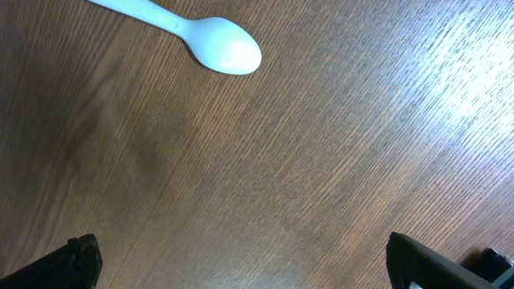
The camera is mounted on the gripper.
need to line the fingers up with the white handle located at (162,21), which way, left or right? -> left
Is the robot's tool lined up with the white spoon located at (224,47), allowing 3.3 centimeters of error? Yes or no? -> no
How much reach is still needed along the approach axis to get level with the white handle located at (162,21)? -> 14.2 centimeters
How far should I advance the hand so its fingertips are level with the white spoon located at (224,47)? -> 12.9 centimeters
